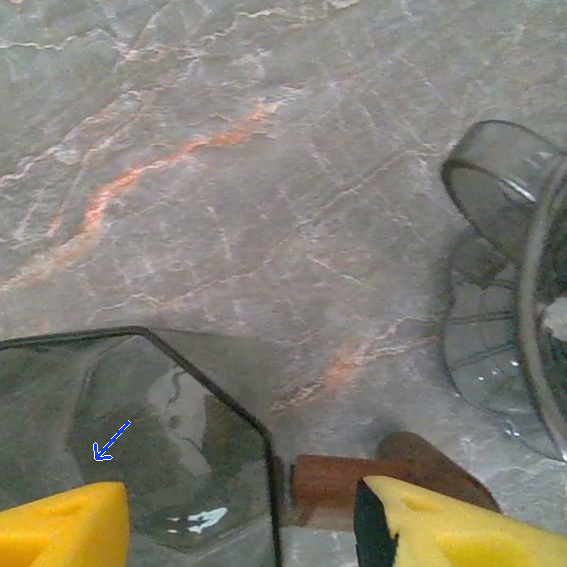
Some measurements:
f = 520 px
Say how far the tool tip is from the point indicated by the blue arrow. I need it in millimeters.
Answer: Around 31 millimeters
